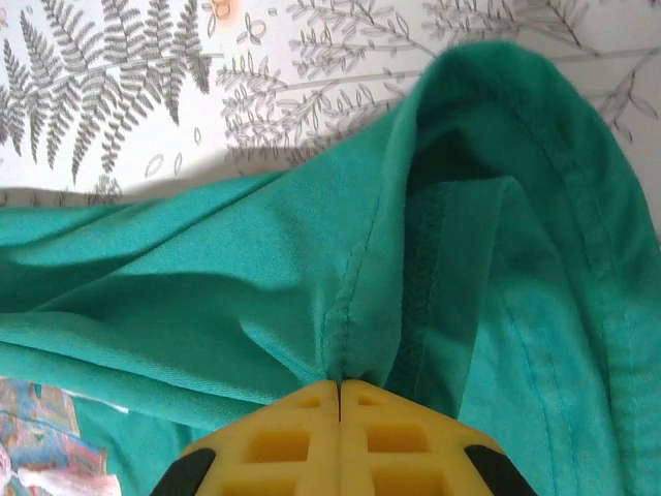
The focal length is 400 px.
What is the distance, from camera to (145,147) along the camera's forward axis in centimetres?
18.0

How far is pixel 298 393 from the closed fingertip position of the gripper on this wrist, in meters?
0.014

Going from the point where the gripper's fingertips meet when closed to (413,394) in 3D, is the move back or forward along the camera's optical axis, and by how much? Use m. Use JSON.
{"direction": "forward", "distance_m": 0.023}

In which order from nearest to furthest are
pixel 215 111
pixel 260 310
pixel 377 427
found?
pixel 377 427, pixel 260 310, pixel 215 111

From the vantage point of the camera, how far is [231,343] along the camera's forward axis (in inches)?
5.81

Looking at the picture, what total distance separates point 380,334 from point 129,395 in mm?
109

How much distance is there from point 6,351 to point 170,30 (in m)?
0.150

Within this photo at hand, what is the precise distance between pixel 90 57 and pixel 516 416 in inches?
9.28

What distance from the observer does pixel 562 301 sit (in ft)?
0.394

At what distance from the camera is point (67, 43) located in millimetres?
196

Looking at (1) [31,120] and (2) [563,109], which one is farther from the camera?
(1) [31,120]

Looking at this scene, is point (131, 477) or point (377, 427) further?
point (131, 477)

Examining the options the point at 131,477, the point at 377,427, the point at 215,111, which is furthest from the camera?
the point at 131,477

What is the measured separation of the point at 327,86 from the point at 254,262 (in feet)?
0.231

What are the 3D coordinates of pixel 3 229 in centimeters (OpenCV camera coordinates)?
(-16.2, -0.9, 19.6)

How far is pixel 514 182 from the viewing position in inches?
4.70

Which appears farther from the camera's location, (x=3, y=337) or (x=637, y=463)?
(x=3, y=337)

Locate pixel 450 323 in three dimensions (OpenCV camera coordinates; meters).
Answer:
(0.035, 0.023, 0.120)

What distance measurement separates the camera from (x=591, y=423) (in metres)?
0.119

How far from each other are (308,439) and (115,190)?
6.47 inches

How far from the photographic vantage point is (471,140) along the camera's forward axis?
127 millimetres

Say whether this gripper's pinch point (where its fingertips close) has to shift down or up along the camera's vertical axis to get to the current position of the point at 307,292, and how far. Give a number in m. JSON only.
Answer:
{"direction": "up", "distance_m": 0.020}

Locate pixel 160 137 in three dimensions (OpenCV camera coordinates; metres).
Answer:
(-0.076, -0.048, 0.177)

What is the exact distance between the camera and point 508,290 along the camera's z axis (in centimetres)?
12.5

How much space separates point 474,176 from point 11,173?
0.234 m

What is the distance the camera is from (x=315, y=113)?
151 mm

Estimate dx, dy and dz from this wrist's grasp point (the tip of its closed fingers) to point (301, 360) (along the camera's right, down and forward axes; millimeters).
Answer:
(-12, 2, 40)
